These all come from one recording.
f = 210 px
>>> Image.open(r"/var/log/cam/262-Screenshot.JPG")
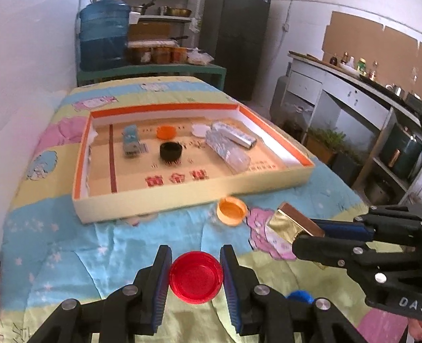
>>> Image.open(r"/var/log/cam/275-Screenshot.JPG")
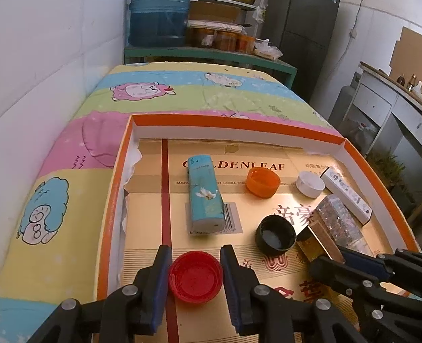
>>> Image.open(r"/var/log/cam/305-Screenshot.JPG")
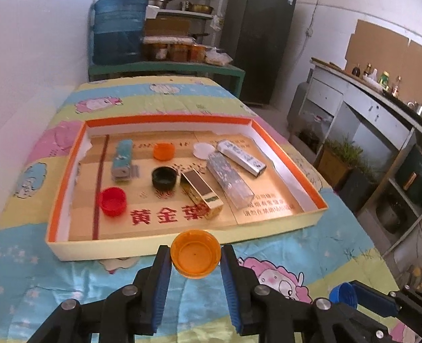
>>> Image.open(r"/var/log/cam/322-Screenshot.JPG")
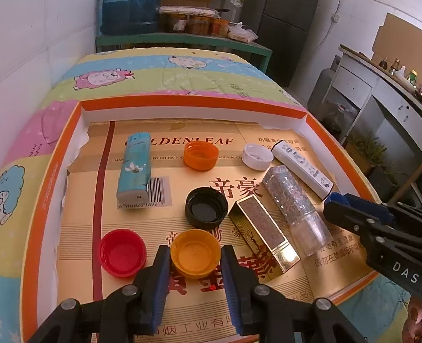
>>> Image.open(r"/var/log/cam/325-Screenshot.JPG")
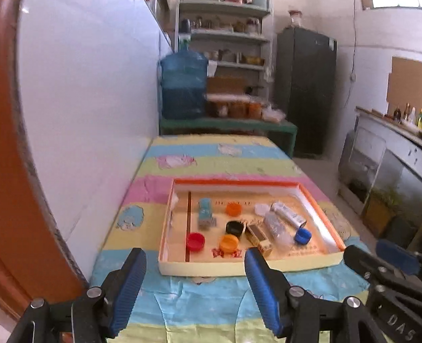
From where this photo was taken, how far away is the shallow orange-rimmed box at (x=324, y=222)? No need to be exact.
14 in
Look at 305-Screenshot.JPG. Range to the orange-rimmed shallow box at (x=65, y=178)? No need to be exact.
7 in
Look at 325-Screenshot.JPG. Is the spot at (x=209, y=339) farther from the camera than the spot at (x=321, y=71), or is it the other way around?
the spot at (x=321, y=71)
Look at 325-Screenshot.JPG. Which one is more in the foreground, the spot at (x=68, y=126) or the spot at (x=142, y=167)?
the spot at (x=68, y=126)
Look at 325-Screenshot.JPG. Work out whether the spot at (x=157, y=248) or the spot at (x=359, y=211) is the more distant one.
the spot at (x=359, y=211)
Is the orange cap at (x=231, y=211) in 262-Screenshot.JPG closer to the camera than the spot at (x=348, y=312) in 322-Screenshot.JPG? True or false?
false
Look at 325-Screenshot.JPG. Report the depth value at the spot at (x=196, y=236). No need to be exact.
12 in
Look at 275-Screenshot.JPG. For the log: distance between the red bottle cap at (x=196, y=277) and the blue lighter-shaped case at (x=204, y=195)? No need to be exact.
2 in
